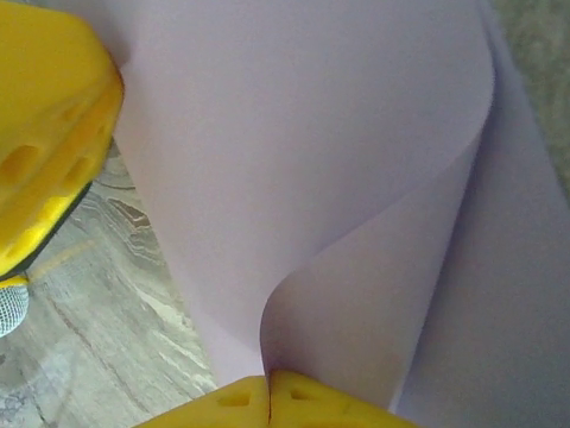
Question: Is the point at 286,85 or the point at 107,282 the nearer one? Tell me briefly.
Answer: The point at 286,85 is the nearer one.

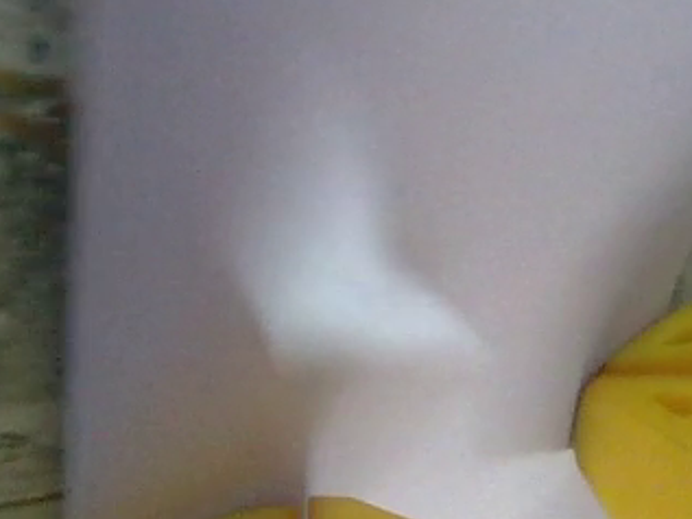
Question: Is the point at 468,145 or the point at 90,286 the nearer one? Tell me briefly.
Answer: The point at 90,286 is the nearer one.

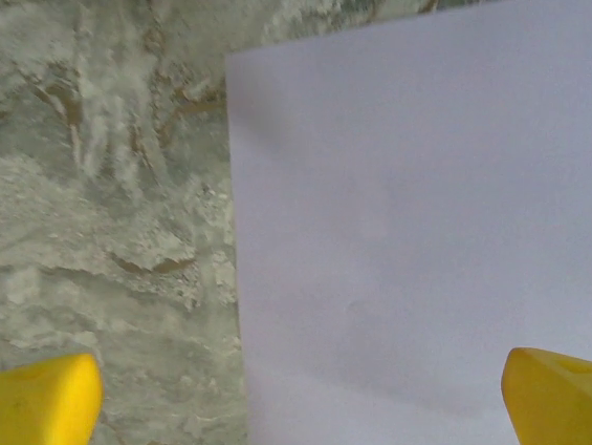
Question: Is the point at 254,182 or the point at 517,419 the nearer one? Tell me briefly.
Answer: The point at 517,419 is the nearer one.

